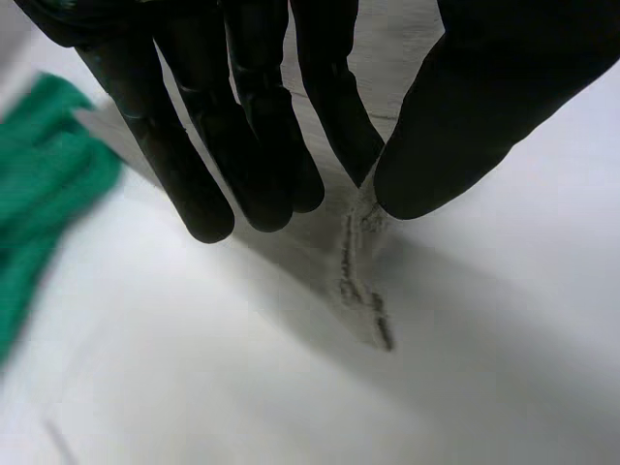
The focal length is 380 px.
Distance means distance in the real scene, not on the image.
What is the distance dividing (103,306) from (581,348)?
0.964 feet

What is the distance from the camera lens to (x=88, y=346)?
266 mm

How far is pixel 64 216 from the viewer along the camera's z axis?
1.074ft

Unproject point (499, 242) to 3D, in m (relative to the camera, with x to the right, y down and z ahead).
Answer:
(0.094, 0.003, 0.189)

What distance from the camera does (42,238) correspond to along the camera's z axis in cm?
32.7

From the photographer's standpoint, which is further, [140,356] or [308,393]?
[140,356]

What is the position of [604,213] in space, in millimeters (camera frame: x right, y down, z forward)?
(139, -11, 179)

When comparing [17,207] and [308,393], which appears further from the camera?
[17,207]

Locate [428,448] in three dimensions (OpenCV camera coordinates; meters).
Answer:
(0.053, 0.095, 0.169)

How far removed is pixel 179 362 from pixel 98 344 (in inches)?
2.92

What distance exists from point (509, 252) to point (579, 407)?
0.234 ft

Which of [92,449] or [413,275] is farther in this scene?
[92,449]

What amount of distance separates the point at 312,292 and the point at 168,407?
0.367 feet

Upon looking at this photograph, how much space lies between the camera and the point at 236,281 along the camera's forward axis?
23.9cm

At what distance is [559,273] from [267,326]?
0.497ft

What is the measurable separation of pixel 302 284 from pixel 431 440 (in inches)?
3.98

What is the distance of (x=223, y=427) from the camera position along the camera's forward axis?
209 millimetres

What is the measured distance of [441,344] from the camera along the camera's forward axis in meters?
0.182

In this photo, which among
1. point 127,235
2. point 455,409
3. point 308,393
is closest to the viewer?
point 455,409

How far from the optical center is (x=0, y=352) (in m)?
0.294

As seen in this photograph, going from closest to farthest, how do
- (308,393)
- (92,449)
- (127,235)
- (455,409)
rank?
(455,409) → (308,393) → (92,449) → (127,235)

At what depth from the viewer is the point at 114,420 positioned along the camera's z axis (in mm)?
236

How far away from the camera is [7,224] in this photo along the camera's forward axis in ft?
1.038
